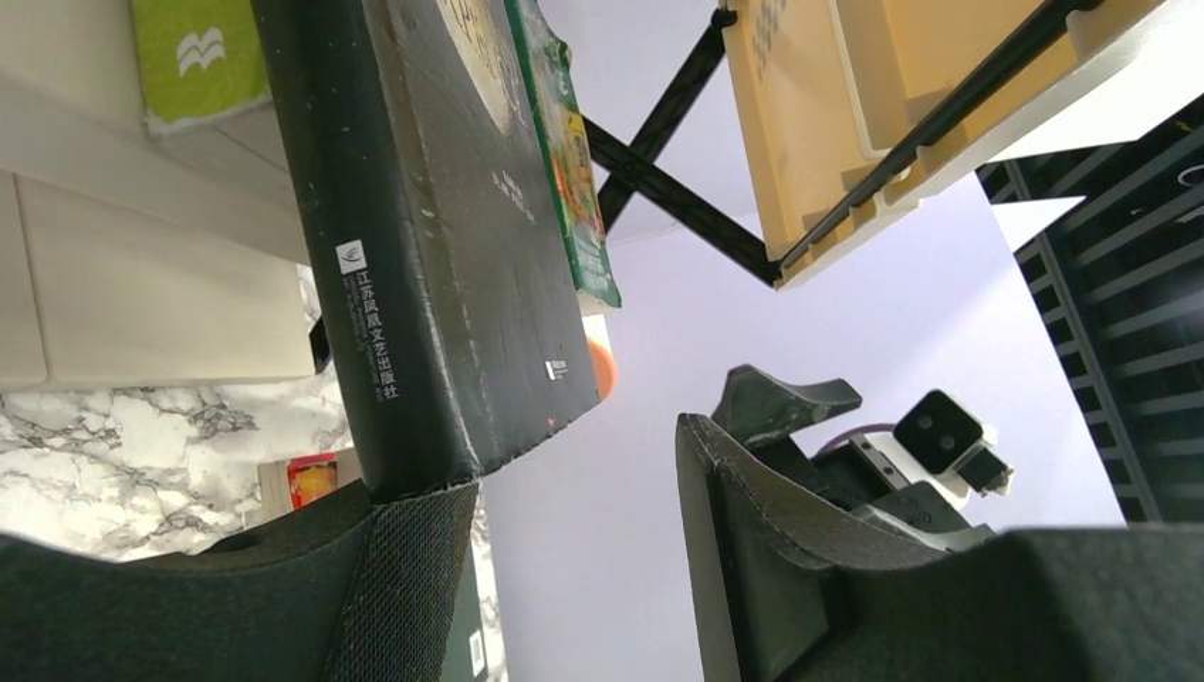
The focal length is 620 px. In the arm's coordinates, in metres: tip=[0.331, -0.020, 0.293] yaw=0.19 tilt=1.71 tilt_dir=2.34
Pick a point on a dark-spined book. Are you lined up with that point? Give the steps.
Dark-spined book: at (403, 110)
Going straight down, the gripper lands at: (556, 429)
Error right in the image ≈ -0.073 m
Error up in the image ≈ -0.037 m, ignoring height (the point only appears above the landing spot because of the viewpoint)
Image right, in the arm's axes = (cos(yaw), sin(yaw)) = (cos(0.19), sin(0.19)) = (0.982, 0.189)
Image up, in the arm's axes = (-sin(yaw), cos(yaw)) = (-0.189, 0.982)
Move = error right × image right + error up × image up = -0.073 × (0.982, 0.189) + (-0.037) × (-0.189, 0.982) = (-0.065, -0.050) m
Target = tip + move = (0.331, -0.020) + (-0.065, -0.050) = (0.266, -0.070) m
Length of the move = √((-0.065)² + (-0.050)²) = 0.082 m
Lined up (within 0.02 m)? 0.082 ≥ 0.02, so no
